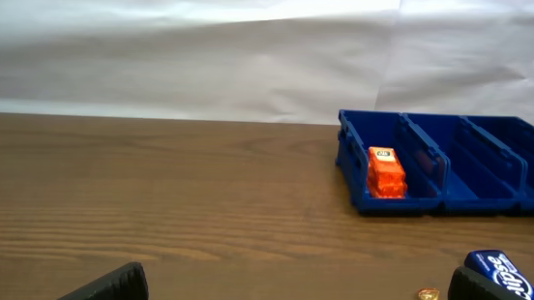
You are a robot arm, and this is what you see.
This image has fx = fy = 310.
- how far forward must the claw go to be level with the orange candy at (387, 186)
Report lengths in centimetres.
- around 29.0 centimetres
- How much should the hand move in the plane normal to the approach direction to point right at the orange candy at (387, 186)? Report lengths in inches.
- 4.2 inches right, 5.0 inches down
